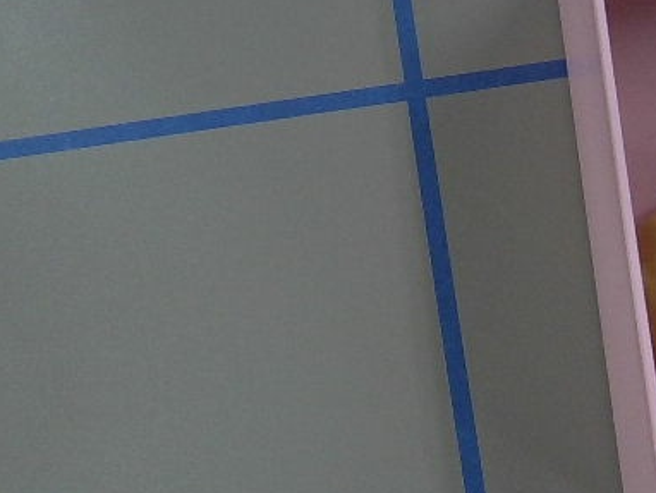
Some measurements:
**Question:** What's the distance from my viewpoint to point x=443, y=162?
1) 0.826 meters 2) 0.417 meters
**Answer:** 2

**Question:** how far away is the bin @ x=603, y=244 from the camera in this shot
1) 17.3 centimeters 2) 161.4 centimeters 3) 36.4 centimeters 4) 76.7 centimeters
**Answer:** 3

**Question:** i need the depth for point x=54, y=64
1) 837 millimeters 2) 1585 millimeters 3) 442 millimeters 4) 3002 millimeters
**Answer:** 3

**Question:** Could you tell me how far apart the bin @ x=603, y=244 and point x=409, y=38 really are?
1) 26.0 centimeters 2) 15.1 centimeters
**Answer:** 2

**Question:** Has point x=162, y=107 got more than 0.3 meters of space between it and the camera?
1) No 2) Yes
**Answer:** 2

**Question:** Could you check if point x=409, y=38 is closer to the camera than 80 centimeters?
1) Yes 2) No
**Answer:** 1

